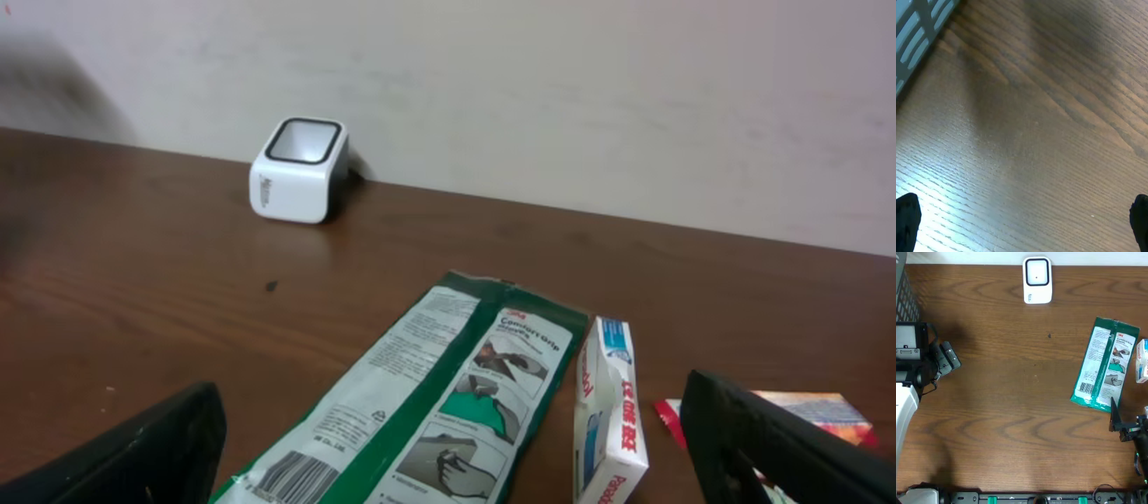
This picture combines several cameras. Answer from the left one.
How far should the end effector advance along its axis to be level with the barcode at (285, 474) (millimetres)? Approximately 97 millimetres.
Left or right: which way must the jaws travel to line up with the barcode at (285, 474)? Confirmed: left.
